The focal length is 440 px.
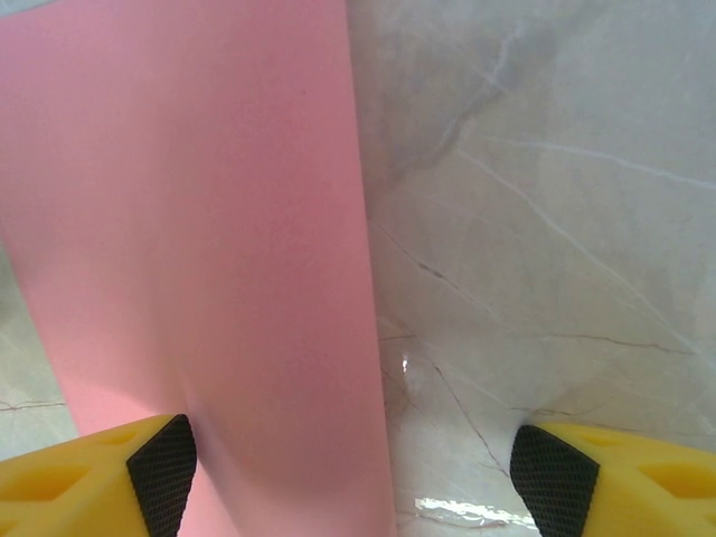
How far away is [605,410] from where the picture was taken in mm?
77

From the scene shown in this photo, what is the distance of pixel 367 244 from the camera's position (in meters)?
0.074

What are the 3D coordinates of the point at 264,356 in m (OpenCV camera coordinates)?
(-0.017, 0.017, 0.084)

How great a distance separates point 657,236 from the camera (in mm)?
65

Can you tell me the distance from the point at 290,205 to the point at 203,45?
27 millimetres

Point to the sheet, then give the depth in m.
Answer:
(213, 246), 0.078 m

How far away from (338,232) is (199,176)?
0.083ft

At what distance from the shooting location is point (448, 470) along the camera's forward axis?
8.8 centimetres

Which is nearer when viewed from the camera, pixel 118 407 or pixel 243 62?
pixel 243 62

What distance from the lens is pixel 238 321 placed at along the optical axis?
3.25 inches

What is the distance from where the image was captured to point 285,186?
0.072 m

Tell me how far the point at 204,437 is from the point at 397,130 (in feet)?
0.249

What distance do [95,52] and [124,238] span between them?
0.031 meters

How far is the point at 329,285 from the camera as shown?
3.02 inches

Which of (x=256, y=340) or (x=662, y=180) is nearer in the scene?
(x=662, y=180)

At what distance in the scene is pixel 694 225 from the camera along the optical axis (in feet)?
0.209

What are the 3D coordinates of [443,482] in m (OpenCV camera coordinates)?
(0.019, 0.044, 0.090)

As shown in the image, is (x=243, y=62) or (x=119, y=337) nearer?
(x=243, y=62)
